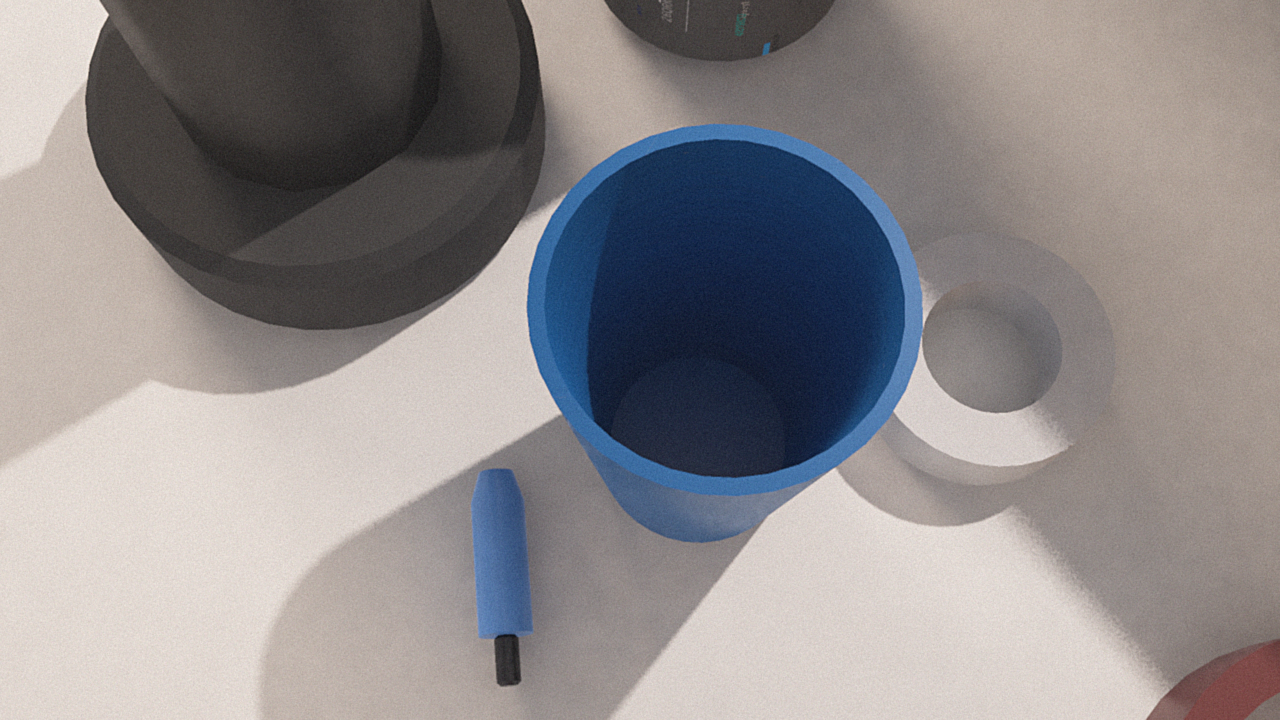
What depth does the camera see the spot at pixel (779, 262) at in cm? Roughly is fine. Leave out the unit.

27

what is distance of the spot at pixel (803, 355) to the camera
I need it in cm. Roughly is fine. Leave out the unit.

29

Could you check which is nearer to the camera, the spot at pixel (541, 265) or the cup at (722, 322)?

spot at pixel (541, 265)

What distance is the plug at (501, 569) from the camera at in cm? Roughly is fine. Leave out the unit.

29

